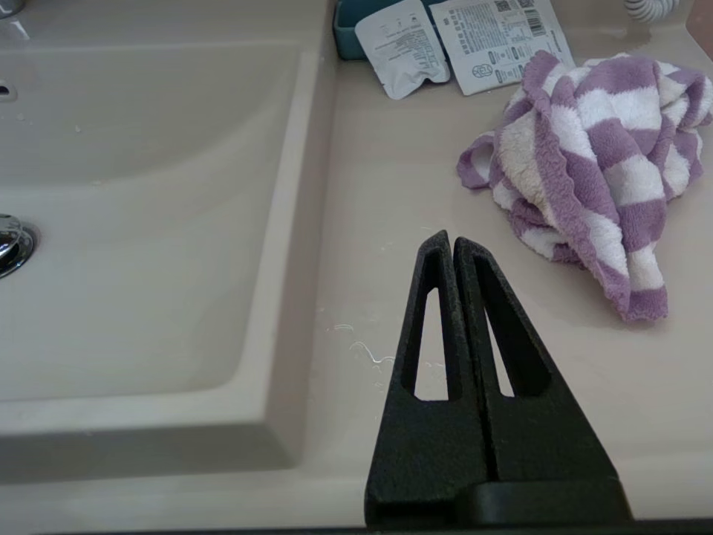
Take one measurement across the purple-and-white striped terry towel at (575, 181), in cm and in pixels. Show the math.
Actual size ≈ 13.4 cm
Edges: (556, 261), (606, 59)
Size in the image = √((606 − 556)² + (261 − 59)²) = 208 px
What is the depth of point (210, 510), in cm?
23.3
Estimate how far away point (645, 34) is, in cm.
45.9
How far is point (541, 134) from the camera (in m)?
0.286
